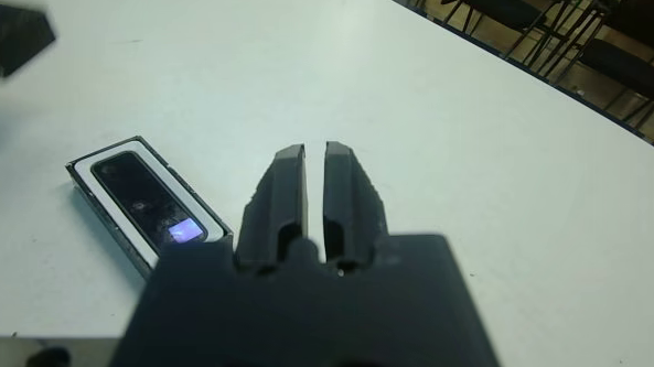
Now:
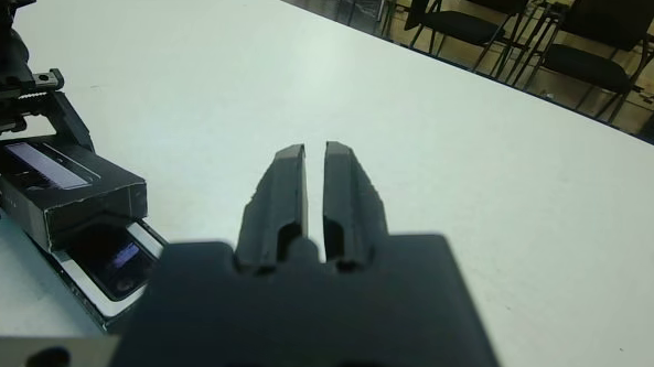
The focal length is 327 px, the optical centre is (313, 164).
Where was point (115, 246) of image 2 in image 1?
[166, 210]
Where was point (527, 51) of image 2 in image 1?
[566, 42]
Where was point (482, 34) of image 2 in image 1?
[522, 19]
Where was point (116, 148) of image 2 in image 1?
[158, 108]
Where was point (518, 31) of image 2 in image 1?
[560, 20]
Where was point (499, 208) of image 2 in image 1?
[524, 212]
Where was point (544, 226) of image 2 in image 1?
[566, 234]
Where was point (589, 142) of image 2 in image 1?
[621, 154]
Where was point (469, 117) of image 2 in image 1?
[505, 113]
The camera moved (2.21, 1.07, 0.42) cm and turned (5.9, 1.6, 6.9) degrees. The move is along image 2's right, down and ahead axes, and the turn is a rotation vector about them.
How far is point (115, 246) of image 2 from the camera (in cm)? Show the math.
Same point in image 1: (166, 210)
Lens distortion: small
Without the rotation = (166, 210) rotated by (-5.9, -1.6, -6.9) degrees = (160, 264)
Shift in x = 160 − 115 = 45 px
Pixels from centre = 160 − 313 = -153 px
Depth = (focal length × move right − pixels from centre × move ahead) / shift = (327 × 2.21 − (-153) × 0.42) / 45 = (722.67 − (-64.26)) / 45 = 786.93 / 45 = 17.5 cm
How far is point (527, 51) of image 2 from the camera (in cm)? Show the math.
Same point in image 1: (566, 42)
Lens distortion: small
Without the rotation = (566, 42) rotated by (-5.9, -1.6, -6.9) degrees = (530, 54)
Shift in x = 530 − 527 = 3 px, too small to triangulate
Depth by eye ≈ 187.4 cm
